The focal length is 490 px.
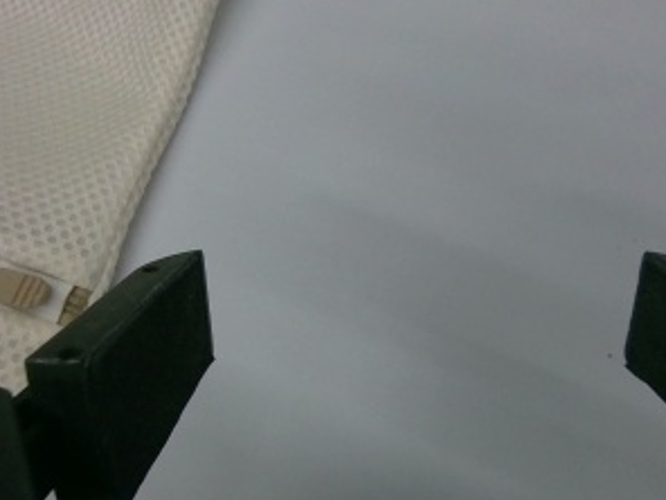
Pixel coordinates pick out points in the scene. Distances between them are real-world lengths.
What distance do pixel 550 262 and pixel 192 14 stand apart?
0.528 ft

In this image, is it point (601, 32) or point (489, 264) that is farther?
point (601, 32)

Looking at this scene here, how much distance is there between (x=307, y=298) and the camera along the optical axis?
0.159 meters

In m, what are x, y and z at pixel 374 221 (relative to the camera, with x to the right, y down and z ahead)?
(0.014, -0.010, 0.164)

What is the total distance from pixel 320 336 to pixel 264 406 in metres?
0.026

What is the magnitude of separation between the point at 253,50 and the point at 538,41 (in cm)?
11.1

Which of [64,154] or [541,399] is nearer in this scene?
[541,399]

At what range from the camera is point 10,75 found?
194 millimetres

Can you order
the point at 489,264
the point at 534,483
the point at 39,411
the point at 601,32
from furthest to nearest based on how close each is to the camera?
the point at 601,32 > the point at 489,264 > the point at 534,483 > the point at 39,411

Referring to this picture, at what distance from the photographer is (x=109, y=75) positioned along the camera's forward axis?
19.1cm

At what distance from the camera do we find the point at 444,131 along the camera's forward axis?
0.564 ft

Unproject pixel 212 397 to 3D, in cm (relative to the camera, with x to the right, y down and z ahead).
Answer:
(-3.6, 4.4, 15.2)

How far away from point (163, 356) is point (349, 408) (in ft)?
0.259

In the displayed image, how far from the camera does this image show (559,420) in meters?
0.138

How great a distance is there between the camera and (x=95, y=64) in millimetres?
194

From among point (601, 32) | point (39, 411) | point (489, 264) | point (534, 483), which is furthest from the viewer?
point (601, 32)

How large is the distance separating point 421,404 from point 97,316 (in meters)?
0.099

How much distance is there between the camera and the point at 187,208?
0.174m

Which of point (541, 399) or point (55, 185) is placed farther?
point (55, 185)

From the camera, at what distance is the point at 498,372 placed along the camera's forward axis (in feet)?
0.474

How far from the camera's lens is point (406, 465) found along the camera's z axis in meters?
0.140

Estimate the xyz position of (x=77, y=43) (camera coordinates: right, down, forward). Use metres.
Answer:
(-0.099, -0.081, 0.198)

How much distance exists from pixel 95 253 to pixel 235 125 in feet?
0.212
